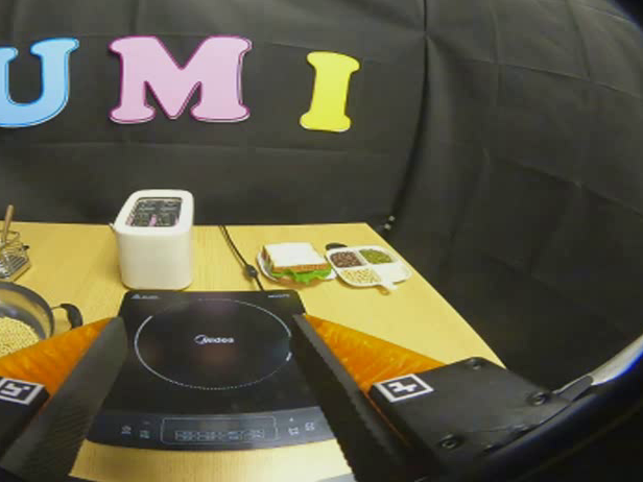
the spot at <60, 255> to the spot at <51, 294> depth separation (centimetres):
10.9
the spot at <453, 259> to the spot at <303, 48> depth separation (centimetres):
30.4
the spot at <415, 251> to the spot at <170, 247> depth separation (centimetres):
66.0
